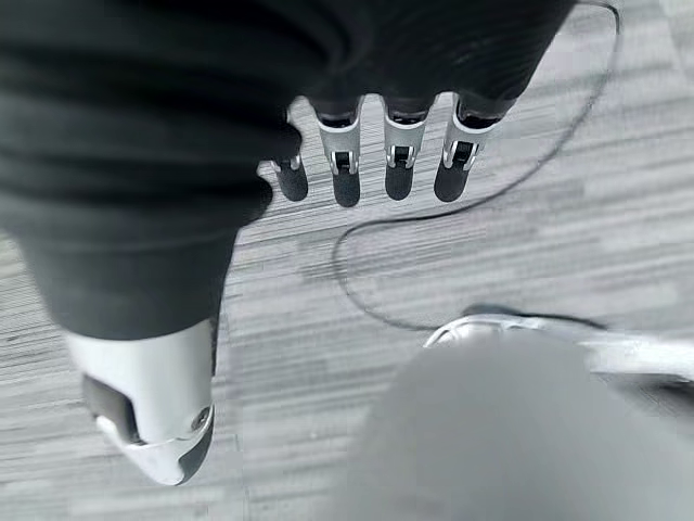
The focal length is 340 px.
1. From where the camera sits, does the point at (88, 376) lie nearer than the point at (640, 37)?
Yes
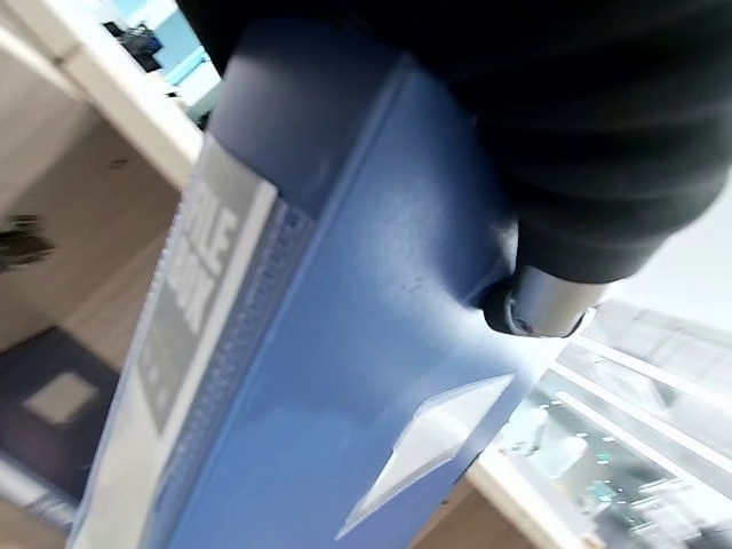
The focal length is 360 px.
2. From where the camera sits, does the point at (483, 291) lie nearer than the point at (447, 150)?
No
